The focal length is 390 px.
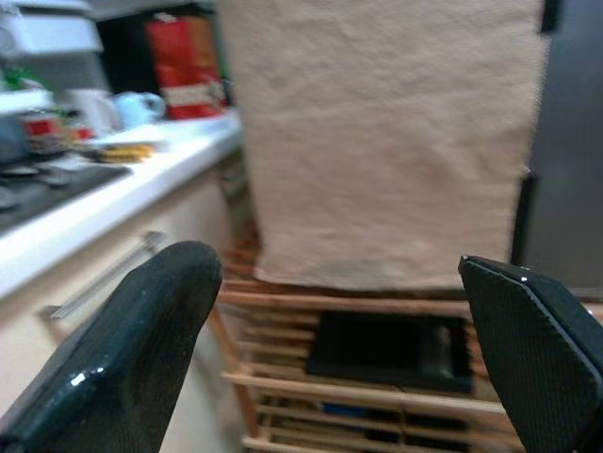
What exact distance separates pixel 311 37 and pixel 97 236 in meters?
0.34

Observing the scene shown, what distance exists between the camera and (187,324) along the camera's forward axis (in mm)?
80

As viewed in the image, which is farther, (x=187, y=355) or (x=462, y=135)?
(x=462, y=135)

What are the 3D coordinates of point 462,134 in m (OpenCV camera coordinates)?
(0.150, -0.088, 0.367)

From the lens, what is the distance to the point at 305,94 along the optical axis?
0.39 m

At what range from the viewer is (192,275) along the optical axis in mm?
81

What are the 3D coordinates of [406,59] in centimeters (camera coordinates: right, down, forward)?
(9.3, -15.2, 35.1)

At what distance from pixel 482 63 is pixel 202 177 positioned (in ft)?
1.59

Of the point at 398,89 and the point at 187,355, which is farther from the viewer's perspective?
the point at 398,89

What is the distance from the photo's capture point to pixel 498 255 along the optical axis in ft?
1.35

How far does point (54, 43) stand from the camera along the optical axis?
829 mm

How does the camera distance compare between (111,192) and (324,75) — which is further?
(111,192)

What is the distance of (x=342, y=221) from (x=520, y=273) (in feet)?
1.20

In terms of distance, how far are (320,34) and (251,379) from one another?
0.53 m

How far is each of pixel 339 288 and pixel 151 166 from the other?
0.35m

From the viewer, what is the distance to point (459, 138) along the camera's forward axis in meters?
0.37

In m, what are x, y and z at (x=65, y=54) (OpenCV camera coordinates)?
(-0.551, -0.395, 0.877)

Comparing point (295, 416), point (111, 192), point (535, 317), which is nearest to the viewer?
point (535, 317)

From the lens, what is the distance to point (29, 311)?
1.316 feet

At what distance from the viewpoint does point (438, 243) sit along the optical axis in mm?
423

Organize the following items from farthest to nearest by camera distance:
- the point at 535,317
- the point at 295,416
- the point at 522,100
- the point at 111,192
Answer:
the point at 295,416 > the point at 111,192 > the point at 522,100 > the point at 535,317

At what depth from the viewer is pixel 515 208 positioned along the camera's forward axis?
1.266 ft

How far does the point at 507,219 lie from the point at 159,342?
1.313 feet
